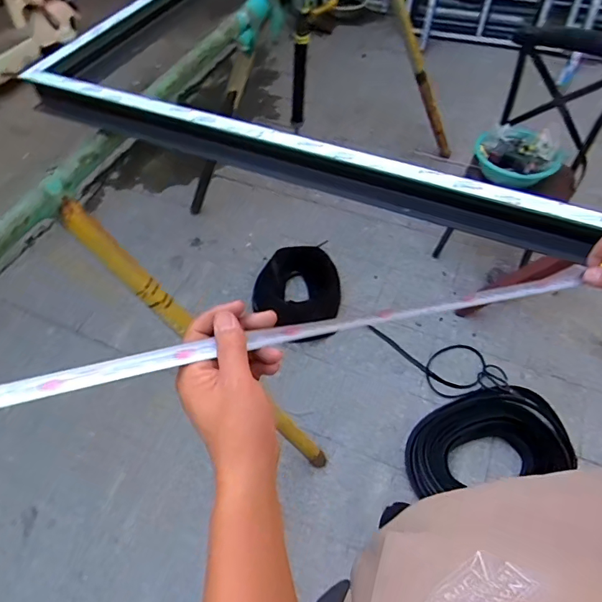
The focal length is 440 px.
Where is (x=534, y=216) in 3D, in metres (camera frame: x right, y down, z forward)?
(0.356, -0.129, 0.667)

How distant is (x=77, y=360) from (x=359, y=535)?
4.497 feet

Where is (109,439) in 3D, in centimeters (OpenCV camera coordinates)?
(-74.4, 54.1, 170.5)

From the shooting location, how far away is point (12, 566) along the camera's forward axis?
142.2cm

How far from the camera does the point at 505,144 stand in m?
1.839

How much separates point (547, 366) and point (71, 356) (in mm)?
2042

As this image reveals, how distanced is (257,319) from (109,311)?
1.875m

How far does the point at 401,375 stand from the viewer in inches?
70.71

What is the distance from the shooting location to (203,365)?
374 millimetres

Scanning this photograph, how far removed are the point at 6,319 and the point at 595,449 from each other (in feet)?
8.444

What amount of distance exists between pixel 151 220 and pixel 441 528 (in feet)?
7.542

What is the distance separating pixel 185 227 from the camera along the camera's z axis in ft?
7.678

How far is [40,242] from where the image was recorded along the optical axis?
223.3 cm

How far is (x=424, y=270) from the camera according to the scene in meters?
2.155

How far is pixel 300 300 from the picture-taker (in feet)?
6.274

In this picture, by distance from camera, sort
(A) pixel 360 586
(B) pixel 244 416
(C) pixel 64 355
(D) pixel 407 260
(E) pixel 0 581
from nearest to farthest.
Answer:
1. (B) pixel 244 416
2. (A) pixel 360 586
3. (E) pixel 0 581
4. (C) pixel 64 355
5. (D) pixel 407 260

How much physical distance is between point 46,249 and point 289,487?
172.7 cm

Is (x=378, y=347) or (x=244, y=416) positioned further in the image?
(x=378, y=347)

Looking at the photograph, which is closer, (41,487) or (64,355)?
(41,487)

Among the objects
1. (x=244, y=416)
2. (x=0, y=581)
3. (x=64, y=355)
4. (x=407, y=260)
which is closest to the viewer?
(x=244, y=416)

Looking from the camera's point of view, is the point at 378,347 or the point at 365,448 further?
the point at 378,347

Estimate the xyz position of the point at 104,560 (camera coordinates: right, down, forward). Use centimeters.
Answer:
(-63.5, 83.9, 141.8)

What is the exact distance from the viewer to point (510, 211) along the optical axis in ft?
2.227
